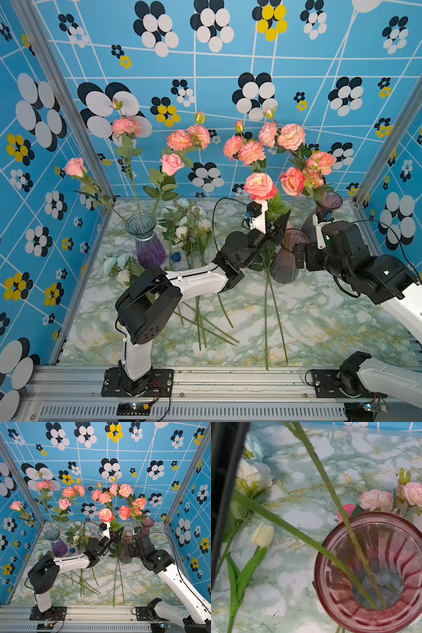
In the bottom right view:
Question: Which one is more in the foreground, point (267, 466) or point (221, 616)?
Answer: point (221, 616)

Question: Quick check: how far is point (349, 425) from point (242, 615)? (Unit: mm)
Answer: 495 mm

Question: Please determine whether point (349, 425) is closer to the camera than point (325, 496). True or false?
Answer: false

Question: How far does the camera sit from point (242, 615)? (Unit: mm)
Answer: 405 mm

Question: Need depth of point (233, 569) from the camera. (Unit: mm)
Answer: 442 mm

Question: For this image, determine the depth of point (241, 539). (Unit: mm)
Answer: 481 mm

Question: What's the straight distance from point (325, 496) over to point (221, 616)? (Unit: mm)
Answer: 282 mm

